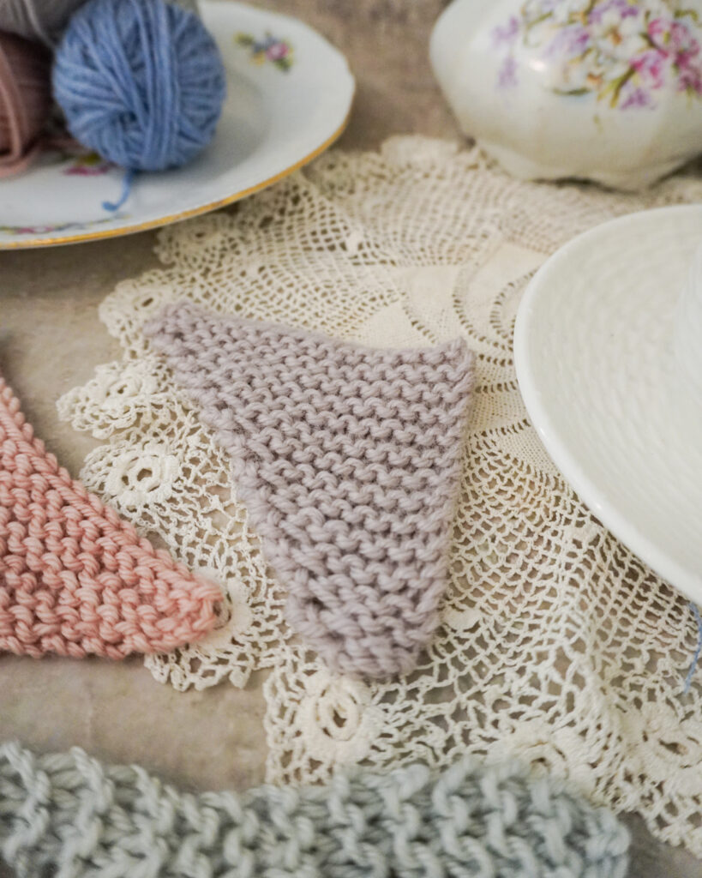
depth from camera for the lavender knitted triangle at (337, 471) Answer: about 284 millimetres
